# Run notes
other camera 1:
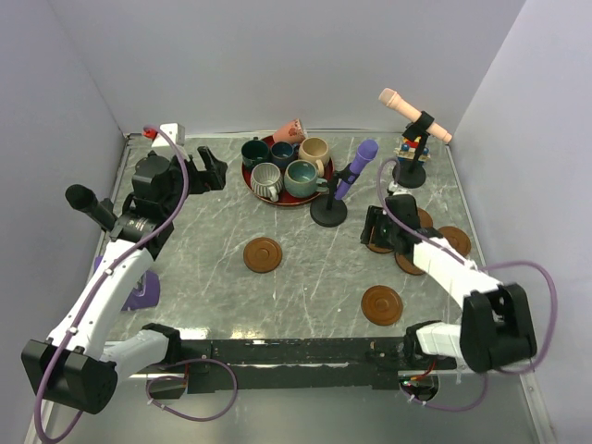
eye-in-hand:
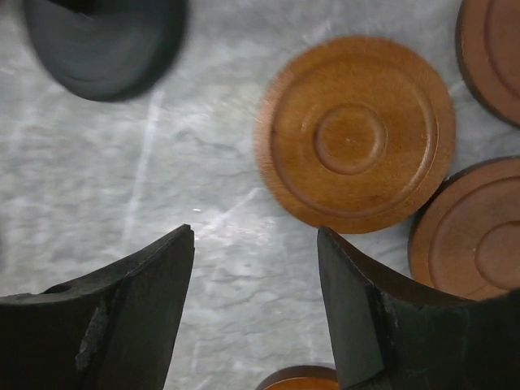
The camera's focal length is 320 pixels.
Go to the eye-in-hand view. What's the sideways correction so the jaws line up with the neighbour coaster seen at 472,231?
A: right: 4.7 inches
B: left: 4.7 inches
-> A: right: 4.7 inches
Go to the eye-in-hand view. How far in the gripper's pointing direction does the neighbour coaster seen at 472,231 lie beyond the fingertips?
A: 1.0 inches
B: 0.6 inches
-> B: 0.6 inches
